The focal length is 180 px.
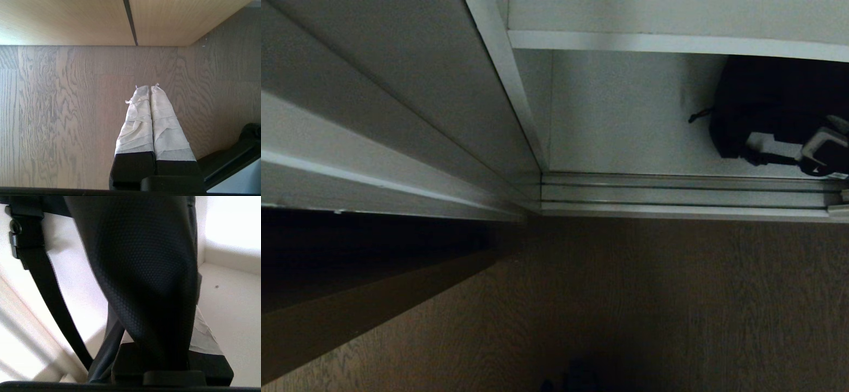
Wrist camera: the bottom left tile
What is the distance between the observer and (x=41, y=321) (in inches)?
9.78

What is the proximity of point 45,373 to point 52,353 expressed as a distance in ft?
0.118

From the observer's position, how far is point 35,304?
0.235 metres

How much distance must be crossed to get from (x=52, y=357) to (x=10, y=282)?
0.442 ft

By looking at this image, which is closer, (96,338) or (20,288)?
(20,288)

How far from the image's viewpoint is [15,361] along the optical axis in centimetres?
24.4

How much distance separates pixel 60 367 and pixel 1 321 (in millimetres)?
127

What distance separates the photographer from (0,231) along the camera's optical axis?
18.4 centimetres

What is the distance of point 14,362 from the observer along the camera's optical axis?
244 millimetres

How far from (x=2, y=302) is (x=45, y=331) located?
0.068m

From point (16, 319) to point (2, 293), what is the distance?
1.49 inches

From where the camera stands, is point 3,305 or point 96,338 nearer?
point 3,305

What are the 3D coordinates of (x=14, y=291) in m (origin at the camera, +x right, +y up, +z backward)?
(-0.134, 0.003, -0.213)

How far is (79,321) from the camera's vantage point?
0.875 feet

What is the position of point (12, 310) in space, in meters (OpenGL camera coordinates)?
(-0.140, -0.019, -0.219)

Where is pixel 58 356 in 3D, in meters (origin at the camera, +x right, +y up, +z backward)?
(-0.115, -0.098, -0.287)

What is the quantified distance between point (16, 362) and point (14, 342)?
0.031 metres

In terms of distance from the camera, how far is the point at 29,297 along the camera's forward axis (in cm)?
22.6

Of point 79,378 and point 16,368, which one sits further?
point 79,378

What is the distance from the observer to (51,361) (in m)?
0.283

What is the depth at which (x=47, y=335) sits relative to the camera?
0.860 feet
